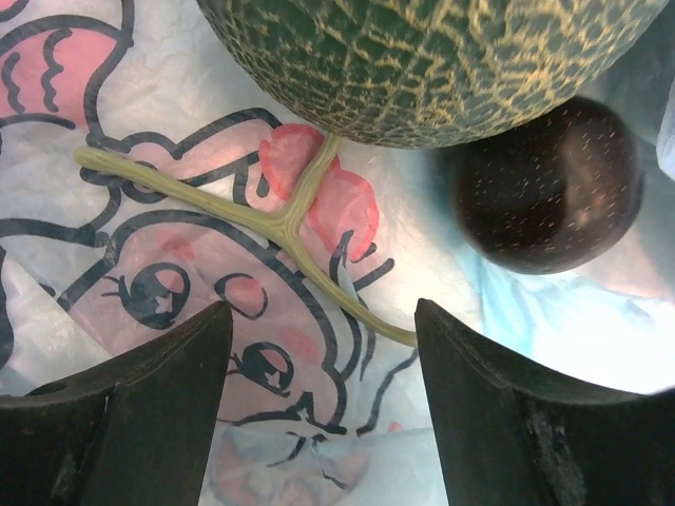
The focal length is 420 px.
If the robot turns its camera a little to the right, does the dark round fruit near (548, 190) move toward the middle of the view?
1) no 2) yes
2
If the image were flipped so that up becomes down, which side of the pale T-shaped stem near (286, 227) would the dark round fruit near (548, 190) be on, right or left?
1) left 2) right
2
